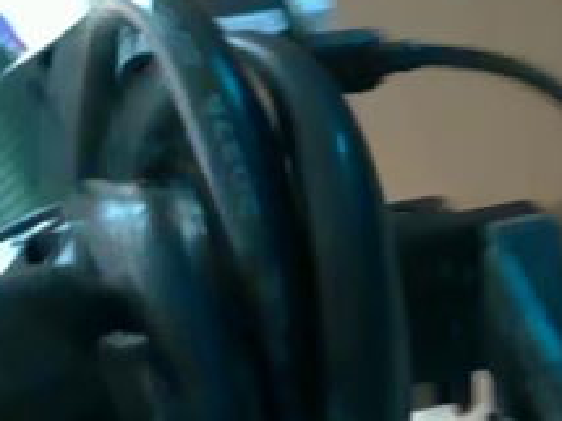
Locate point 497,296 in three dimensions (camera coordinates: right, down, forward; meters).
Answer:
(0.049, 0.020, 0.193)

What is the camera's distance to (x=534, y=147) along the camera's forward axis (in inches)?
35.16

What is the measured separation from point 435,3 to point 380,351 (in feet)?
2.57

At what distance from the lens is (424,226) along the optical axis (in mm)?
209

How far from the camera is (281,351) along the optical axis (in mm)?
86

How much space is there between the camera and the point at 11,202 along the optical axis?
1336mm

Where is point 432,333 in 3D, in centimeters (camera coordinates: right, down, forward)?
(3.8, 3.1, 21.6)

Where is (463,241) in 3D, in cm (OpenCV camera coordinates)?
(4.4, 0.8, 20.5)

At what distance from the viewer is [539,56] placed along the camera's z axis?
83.4 cm

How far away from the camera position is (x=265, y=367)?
8.7 centimetres

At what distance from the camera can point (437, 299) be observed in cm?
21.1

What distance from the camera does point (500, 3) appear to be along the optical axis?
2.676 ft

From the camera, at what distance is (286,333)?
0.284 feet
